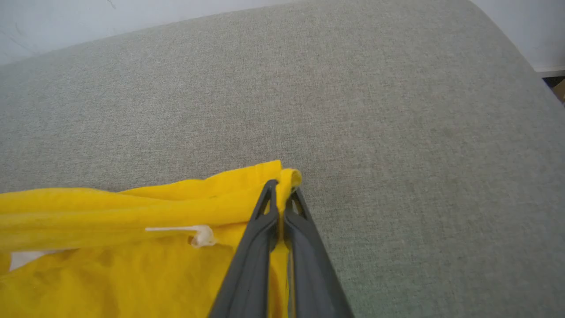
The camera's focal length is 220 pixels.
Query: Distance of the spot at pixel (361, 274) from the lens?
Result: 13.0 cm
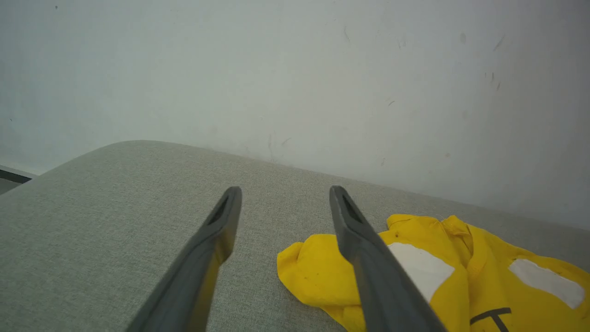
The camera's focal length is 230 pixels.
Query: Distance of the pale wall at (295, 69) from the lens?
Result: 45.7 cm
